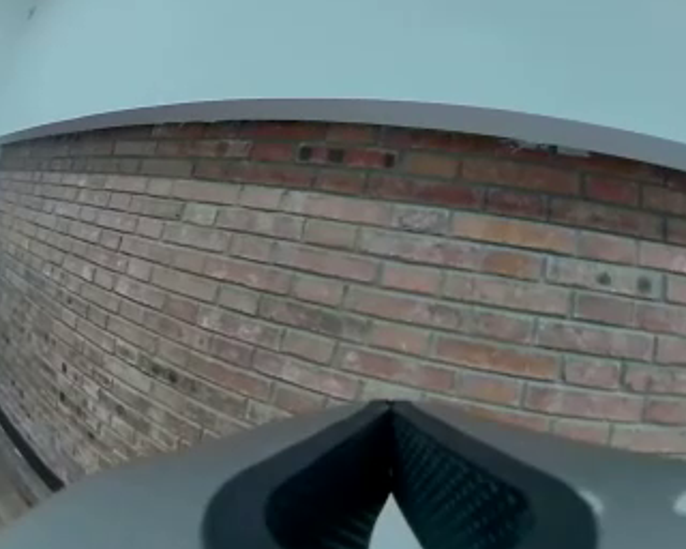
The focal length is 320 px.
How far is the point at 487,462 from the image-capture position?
0.07 metres

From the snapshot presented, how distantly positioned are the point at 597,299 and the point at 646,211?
20.0cm

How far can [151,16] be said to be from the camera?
750 mm

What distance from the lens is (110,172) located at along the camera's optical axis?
0.92m

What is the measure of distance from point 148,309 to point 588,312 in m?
0.99

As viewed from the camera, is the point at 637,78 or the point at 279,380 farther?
the point at 279,380

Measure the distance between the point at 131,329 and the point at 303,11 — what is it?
2.901ft

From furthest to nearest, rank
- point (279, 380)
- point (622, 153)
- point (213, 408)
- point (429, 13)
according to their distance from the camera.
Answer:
point (213, 408)
point (279, 380)
point (429, 13)
point (622, 153)

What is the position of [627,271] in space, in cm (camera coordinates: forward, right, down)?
(45.1, 50.7, 0.3)

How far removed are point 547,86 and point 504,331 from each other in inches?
16.52

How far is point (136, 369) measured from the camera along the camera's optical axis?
809mm

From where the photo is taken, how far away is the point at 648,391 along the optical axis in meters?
0.42

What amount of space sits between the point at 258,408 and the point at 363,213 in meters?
0.47

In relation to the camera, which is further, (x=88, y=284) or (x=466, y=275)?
(x=88, y=284)

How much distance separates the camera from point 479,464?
0.07 meters

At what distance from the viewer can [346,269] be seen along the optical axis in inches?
24.90

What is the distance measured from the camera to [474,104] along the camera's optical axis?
432 mm

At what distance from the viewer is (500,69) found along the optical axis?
41.8 cm

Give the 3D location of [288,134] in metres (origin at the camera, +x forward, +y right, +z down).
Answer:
(0.701, -0.130, -0.318)

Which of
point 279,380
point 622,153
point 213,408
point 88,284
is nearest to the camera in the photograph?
point 622,153

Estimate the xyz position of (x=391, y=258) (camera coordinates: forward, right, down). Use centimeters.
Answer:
(60.5, 9.0, -3.0)

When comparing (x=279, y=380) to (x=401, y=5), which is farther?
(x=279, y=380)

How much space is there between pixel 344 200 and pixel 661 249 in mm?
630
